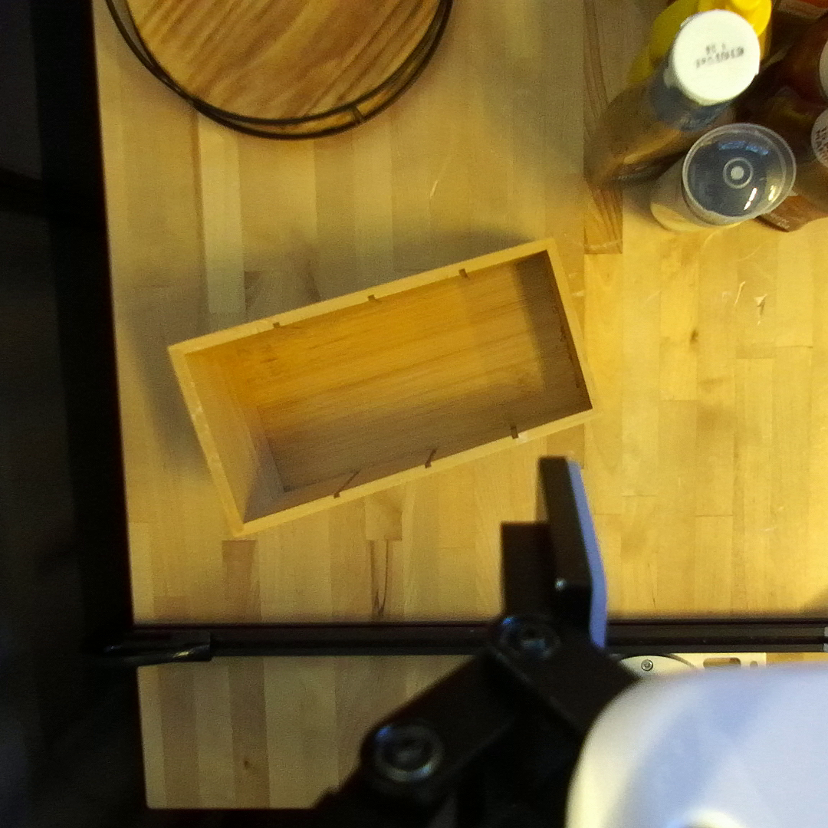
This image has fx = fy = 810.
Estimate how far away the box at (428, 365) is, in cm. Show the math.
Physical span ≈ 26.3 cm
Edge pixels: (200, 443), (568, 319)
Span in pixels = √((568 - 200)² + (443 - 319)²) = 388 px
Depth = focal length × physical span / span in pixels = 810 × 26.3 / 388 = 54.9 cm
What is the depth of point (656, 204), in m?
0.54
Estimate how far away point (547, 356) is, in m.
0.59
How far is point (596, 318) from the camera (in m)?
0.60
